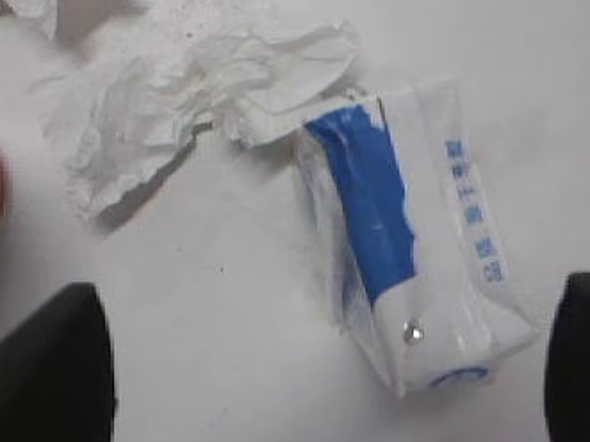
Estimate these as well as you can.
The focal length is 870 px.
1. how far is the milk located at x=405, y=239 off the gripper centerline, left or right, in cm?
Roughly 1.6 centimeters right.
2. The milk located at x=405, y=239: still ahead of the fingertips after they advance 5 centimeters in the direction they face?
yes
